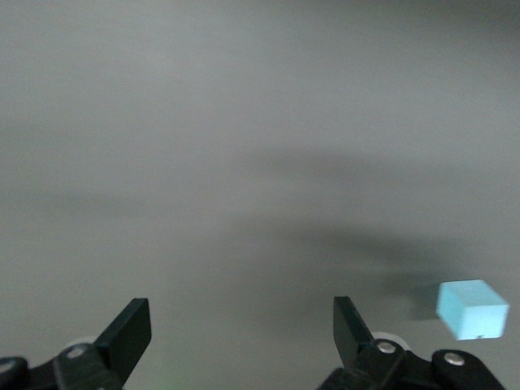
> How far must I translate sideways so my jaws align with the blue block @ 474,312 (centimetres)? Tell me briefly.
My estimate is 30.6 cm right.
> How much more must the gripper move forward for its fingers to be level with the blue block @ 474,312 (centimetres)? Tell me briefly.
26.4 cm from the fingertips.
